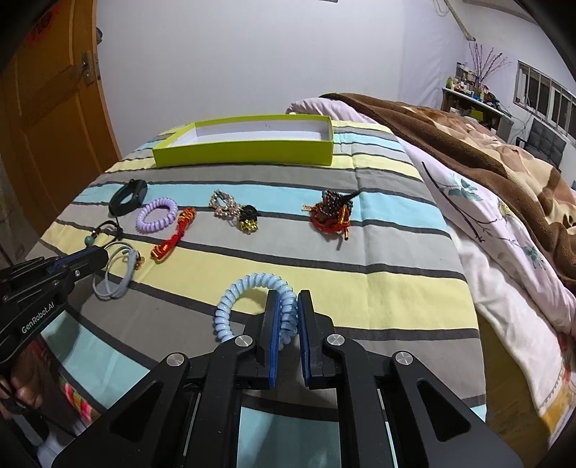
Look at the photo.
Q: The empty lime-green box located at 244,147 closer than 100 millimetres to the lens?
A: No
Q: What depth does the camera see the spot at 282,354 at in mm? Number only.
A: 115
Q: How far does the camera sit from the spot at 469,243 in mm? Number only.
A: 308
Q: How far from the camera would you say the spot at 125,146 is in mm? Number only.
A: 1034
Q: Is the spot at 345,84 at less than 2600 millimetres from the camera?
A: Yes
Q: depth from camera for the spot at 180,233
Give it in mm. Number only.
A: 184
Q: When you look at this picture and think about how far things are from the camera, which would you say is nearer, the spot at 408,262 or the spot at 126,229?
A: spot at 408,262
